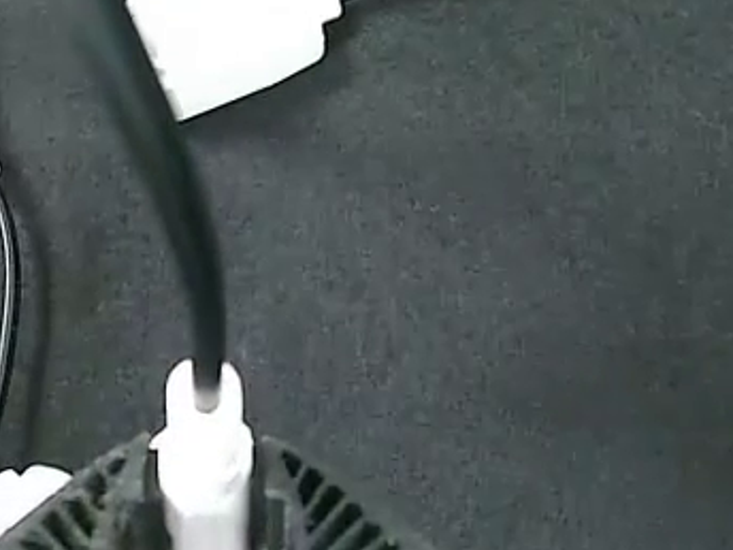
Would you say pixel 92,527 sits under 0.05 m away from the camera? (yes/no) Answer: No.
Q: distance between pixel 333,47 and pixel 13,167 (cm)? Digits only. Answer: 9.5
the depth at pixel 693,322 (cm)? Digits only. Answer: 24.3
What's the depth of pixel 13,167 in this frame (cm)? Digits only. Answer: 26.7
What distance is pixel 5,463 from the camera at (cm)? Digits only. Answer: 24.1
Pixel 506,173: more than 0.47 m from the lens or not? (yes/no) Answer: No.
